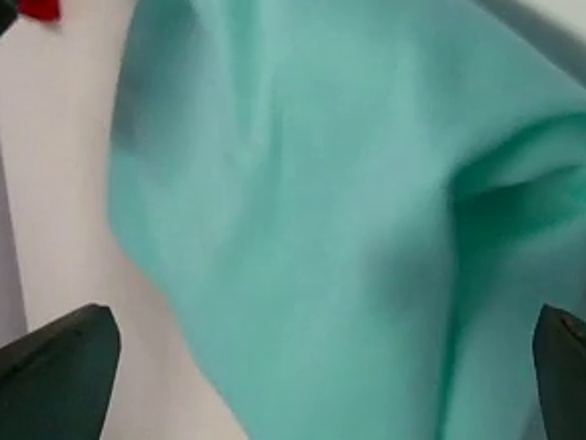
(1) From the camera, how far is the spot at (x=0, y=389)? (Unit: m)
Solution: The spot at (x=0, y=389) sits 0.102m from the camera.
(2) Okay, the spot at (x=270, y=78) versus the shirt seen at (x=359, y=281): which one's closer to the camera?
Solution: For the spot at (x=270, y=78) versus the shirt seen at (x=359, y=281), closer to the camera is the shirt seen at (x=359, y=281).
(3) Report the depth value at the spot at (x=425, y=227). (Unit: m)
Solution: The spot at (x=425, y=227) lies at roughly 0.185m from the camera.
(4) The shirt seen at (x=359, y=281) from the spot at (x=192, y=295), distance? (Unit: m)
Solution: The distance from the shirt seen at (x=359, y=281) to the spot at (x=192, y=295) is 0.109m.
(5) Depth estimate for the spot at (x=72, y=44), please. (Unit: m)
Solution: As far as I can tell, the spot at (x=72, y=44) is 0.558m from the camera.
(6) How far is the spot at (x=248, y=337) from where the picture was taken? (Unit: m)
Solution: The camera sees the spot at (x=248, y=337) at a depth of 0.266m.
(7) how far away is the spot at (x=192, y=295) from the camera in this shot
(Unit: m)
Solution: The spot at (x=192, y=295) appears at a camera distance of 0.300m.
